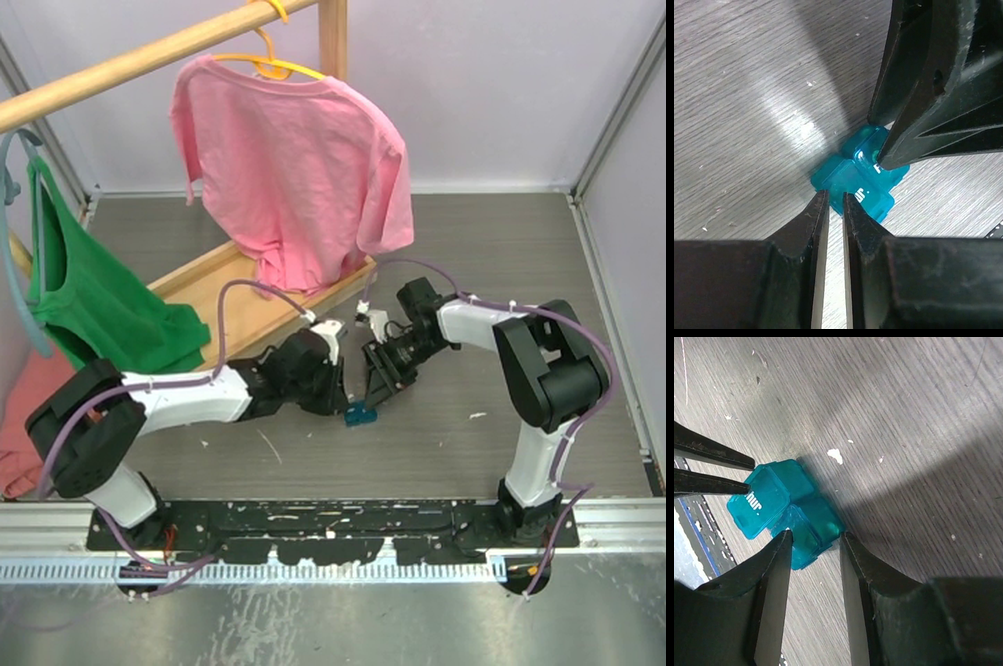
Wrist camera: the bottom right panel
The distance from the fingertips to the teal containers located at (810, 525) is 1.3 cm.
